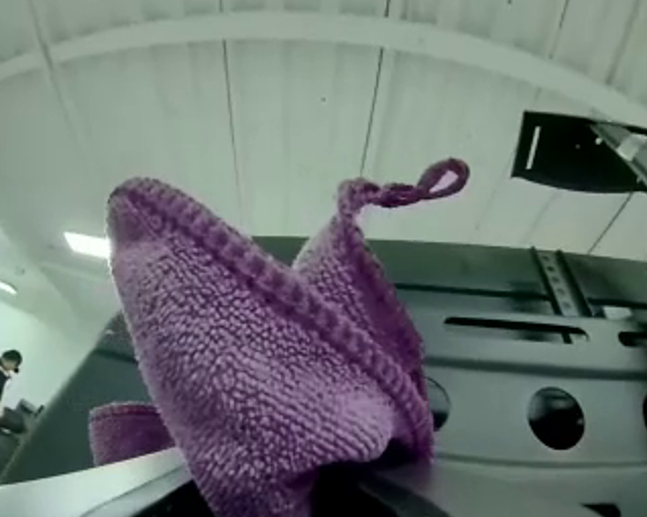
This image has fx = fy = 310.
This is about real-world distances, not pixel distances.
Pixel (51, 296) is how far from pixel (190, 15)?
412.0 cm
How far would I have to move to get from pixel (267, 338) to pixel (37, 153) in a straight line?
298.5 cm
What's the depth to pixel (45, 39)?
121.9 cm
